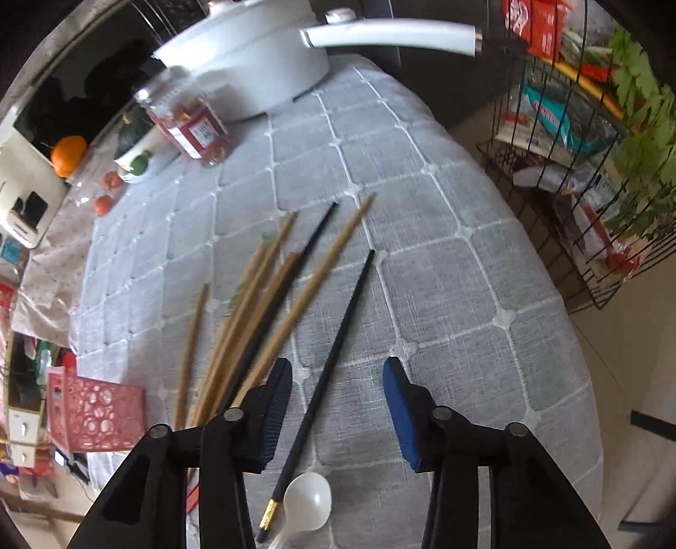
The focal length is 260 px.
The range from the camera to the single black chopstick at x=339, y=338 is 17.2 cm.
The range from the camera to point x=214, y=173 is 28.6 cm.
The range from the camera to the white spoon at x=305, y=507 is 12.4 cm.
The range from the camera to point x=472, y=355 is 14.3 cm.
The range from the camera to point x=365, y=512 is 11.6 cm.
